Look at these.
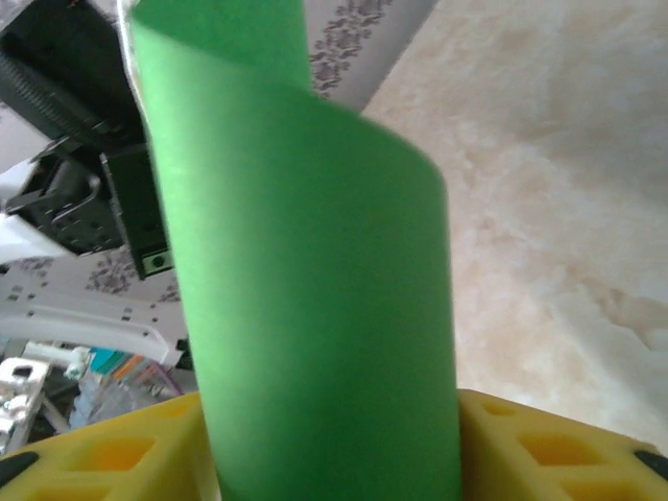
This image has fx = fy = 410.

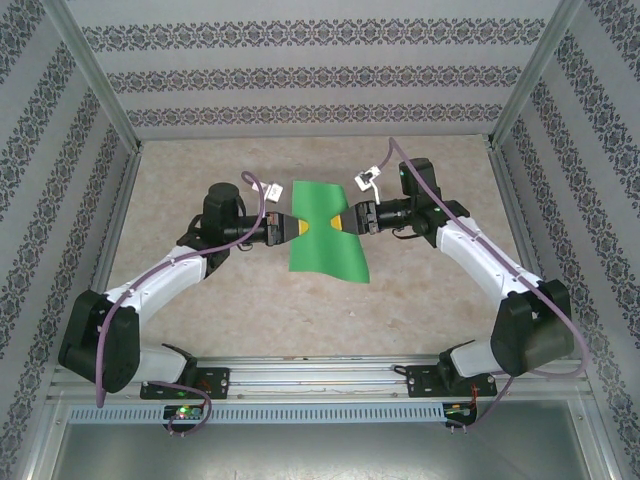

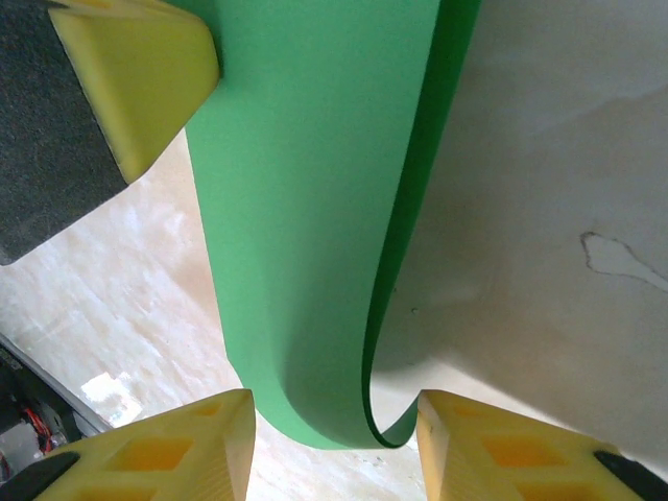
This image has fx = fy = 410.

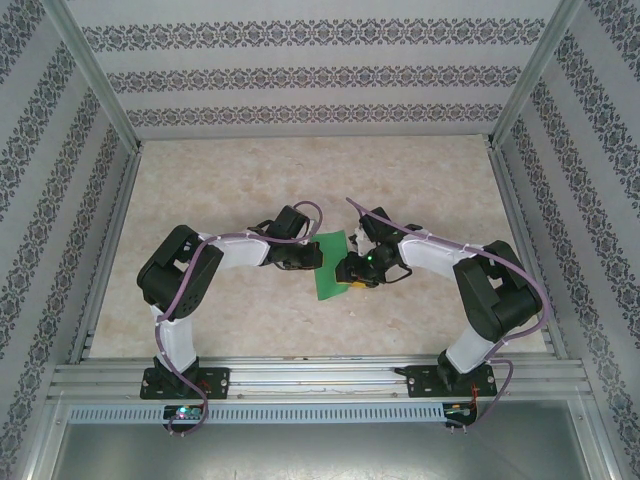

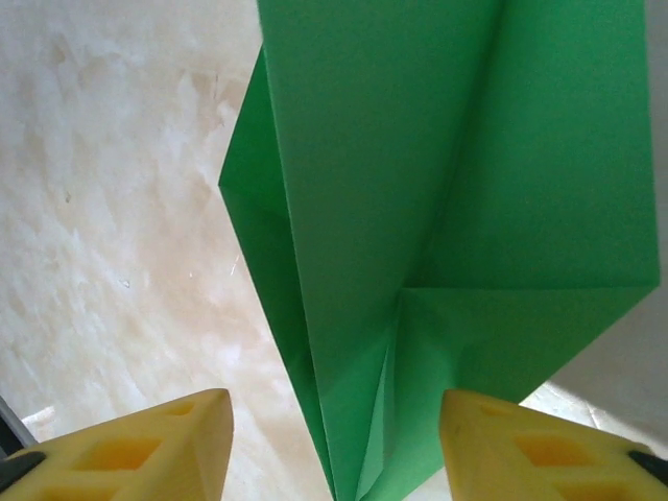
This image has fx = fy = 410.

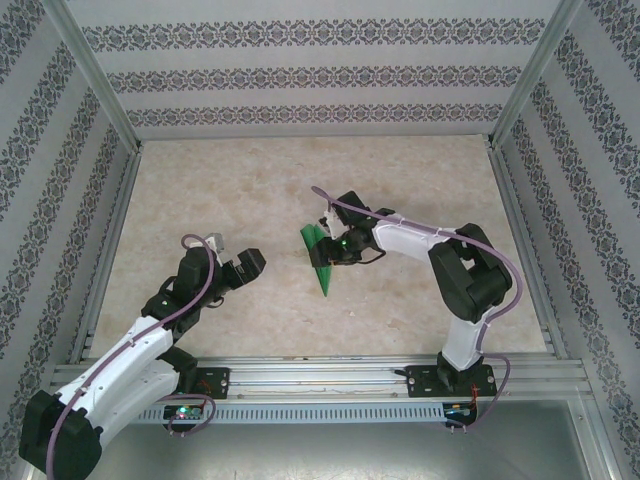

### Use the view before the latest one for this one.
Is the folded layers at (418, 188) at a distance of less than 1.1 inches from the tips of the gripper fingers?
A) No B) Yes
A

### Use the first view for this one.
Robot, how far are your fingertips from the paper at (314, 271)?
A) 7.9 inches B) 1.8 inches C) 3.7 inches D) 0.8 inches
B

